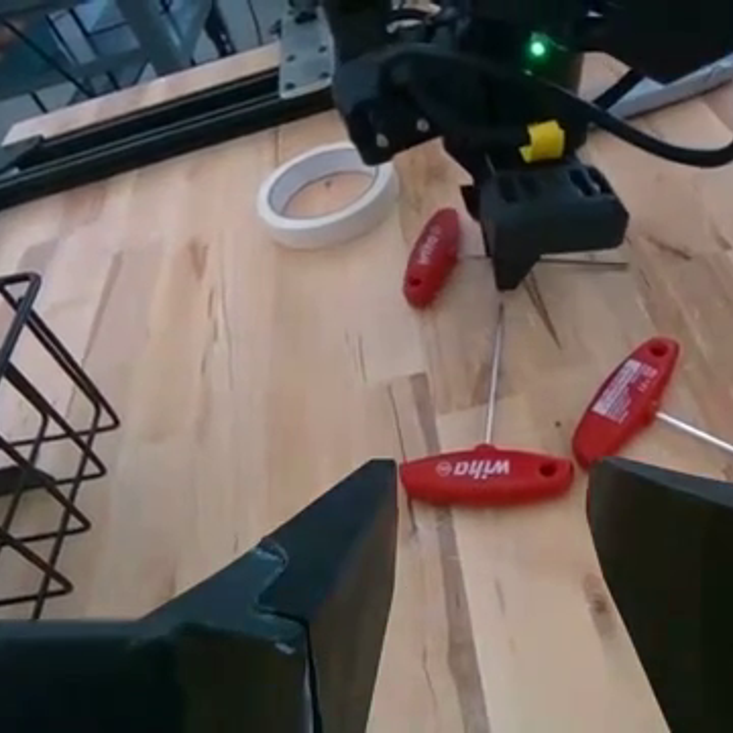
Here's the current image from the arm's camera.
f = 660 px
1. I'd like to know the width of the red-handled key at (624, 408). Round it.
3 centimeters
